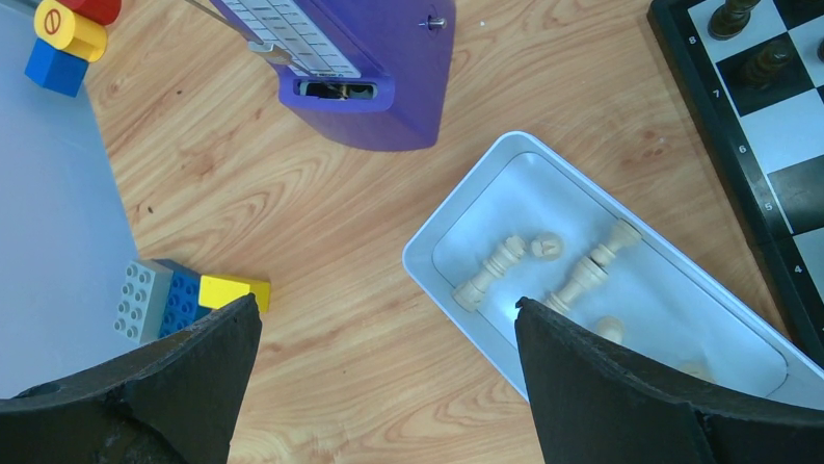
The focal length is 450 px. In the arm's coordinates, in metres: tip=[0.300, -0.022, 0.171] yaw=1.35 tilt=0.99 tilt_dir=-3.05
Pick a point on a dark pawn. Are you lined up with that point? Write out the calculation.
Dark pawn: at (773, 57)
Where the gripper would land if it went straight down: (483, 290)
Error right in the image ≈ 0.139 m
Error up in the image ≈ 0.112 m
Image right, in the arm's axes = (cos(yaw), sin(yaw)) = (cos(1.35), sin(1.35)) = (0.219, 0.976)
Image up, in the arm's axes = (-sin(yaw), cos(yaw)) = (-0.976, 0.219)
Move = error right × image right + error up × image up = 0.139 × (0.219, 0.976) + 0.112 × (-0.976, 0.219) = (-0.079, 0.160) m
Target = tip + move = (0.300, -0.022) + (-0.079, 0.160) = (0.221, 0.138) m
Length of the move = √((-0.079)² + 0.160²) = 0.178 m
Lined up (within 0.02 m)? 0.178 ≥ 0.02, so no
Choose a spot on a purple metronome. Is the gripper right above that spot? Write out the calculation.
Purple metronome: at (356, 52)
Where the gripper would land if it went straight down: (483, 290)
Error right in the image ≈ -0.046 m
Error up in the image ≈ 0.121 m
Image right, in the arm's axes = (cos(yaw), sin(yaw)) = (cos(1.35), sin(1.35)) = (0.219, 0.976)
Image up, in the arm's axes = (-sin(yaw), cos(yaw)) = (-0.976, 0.219)
Move = error right × image right + error up × image up = -0.046 × (0.219, 0.976) + 0.121 × (-0.976, 0.219) = (-0.128, -0.018) m
Target = tip + move = (0.300, -0.022) + (-0.128, -0.018) = (0.172, -0.040) m
Length of the move = √((-0.128)² + (-0.018)²) = 0.129 m
Lined up (within 0.02 m)? 0.129 ≥ 0.02, so no
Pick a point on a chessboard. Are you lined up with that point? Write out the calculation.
Chessboard: at (742, 46)
Where the gripper would land if it went straight down: (483, 290)
Error right in the image ≈ 0.133 m
Error up in the image ≈ 0.128 m
Image right, in the arm's axes = (cos(yaw), sin(yaw)) = (cos(1.35), sin(1.35)) = (0.219, 0.976)
Image up, in the arm's axes = (-sin(yaw), cos(yaw)) = (-0.976, 0.219)
Move = error right × image right + error up × image up = 0.133 × (0.219, 0.976) + 0.128 × (-0.976, 0.219) = (-0.096, 0.158) m
Target = tip + move = (0.300, -0.022) + (-0.096, 0.158) = (0.204, 0.136) m
Length of the move = √((-0.096)² + 0.158²) = 0.185 m
Lined up (within 0.02 m)? 0.185 ≥ 0.02, so no
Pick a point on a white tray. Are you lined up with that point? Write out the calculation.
White tray: at (522, 195)
Where the gripper would land if it went straight down: (483, 290)
Error right in the image ≈ 0.021 m
Error up in the image ≈ 0.060 m
Image right, in the arm's axes = (cos(yaw), sin(yaw)) = (cos(1.35), sin(1.35)) = (0.219, 0.976)
Image up, in the arm's axes = (-sin(yaw), cos(yaw)) = (-0.976, 0.219)
Move = error right × image right + error up × image up = 0.021 × (0.219, 0.976) + 0.060 × (-0.976, 0.219) = (-0.054, 0.034) m
Target = tip + move = (0.300, -0.022) + (-0.054, 0.034) = (0.246, 0.012) m
Length of the move = √((-0.054)² + 0.034²) = 0.064 m
Lined up (within 0.02 m)? 0.064 ≥ 0.02, so no
